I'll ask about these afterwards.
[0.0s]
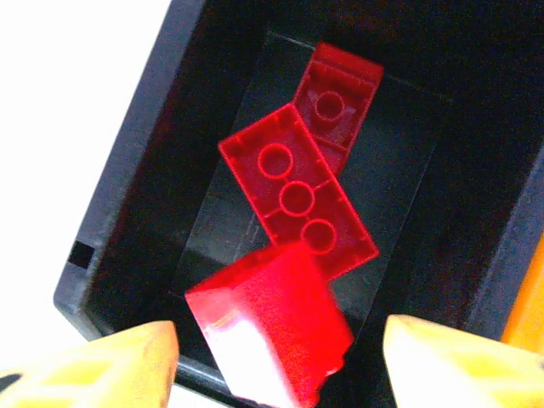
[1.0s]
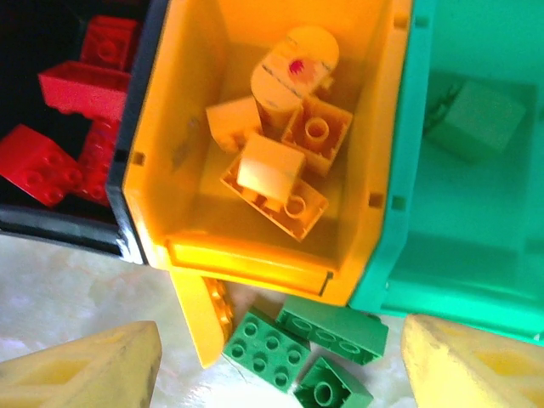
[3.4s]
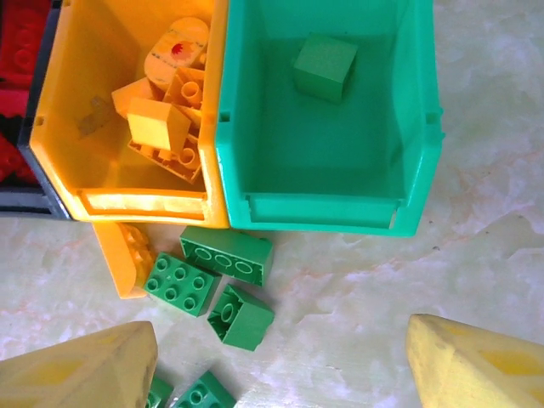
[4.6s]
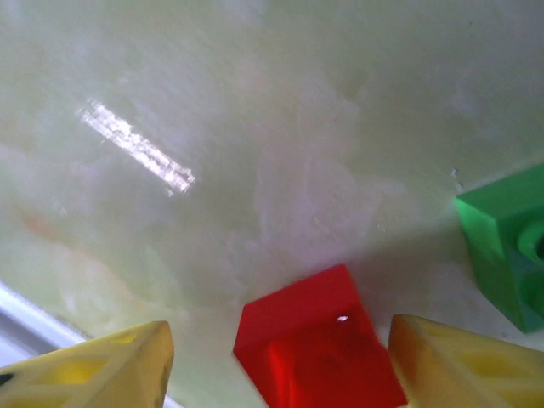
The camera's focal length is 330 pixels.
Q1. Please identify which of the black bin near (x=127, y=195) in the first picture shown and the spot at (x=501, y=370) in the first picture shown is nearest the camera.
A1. spot at (x=501, y=370) in the first picture shown

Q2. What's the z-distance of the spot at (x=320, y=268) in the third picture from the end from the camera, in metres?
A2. 0.182

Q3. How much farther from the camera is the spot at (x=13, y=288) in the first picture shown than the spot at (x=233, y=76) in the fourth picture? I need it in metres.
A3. 0.102

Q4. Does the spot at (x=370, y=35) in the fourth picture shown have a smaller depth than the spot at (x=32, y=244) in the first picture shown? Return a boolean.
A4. True

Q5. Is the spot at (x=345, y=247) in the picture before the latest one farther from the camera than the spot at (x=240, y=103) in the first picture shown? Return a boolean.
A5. True

